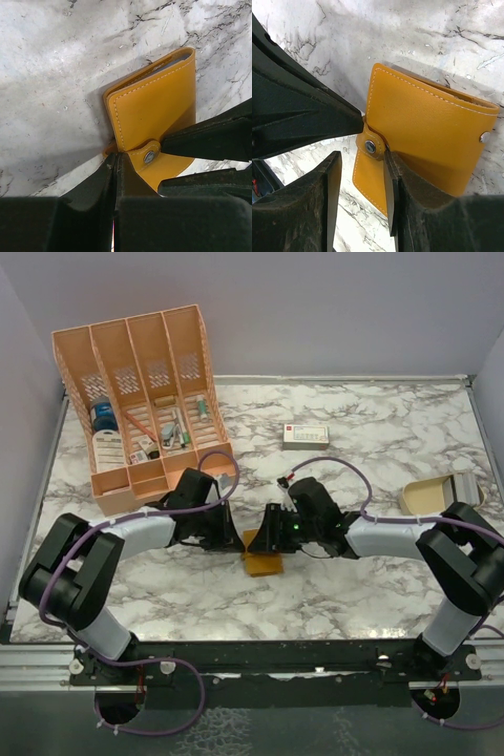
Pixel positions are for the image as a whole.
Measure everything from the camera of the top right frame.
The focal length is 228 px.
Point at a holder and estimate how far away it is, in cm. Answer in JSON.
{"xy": [433, 131], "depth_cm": 12.4}
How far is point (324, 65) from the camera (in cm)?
20.3
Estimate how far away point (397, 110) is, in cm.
13.7
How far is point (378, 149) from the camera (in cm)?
15.2
